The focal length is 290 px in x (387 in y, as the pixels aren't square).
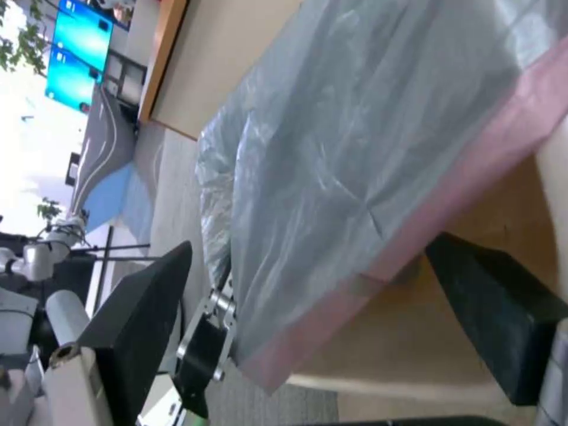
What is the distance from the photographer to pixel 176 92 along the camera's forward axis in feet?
1.490

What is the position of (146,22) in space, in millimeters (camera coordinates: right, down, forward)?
(-471, -491, 965)

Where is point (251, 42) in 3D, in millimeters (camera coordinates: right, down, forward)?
(-48, -184, 405)

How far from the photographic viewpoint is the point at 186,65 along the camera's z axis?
420 millimetres

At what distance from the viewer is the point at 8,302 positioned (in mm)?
1260

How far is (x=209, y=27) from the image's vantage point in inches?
15.07

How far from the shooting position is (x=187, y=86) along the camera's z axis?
0.449 m

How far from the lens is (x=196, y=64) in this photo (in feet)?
1.381

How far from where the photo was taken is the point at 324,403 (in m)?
0.624

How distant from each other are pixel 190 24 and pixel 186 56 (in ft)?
0.135

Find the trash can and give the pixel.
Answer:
(408, 348)

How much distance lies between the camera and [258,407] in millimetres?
809
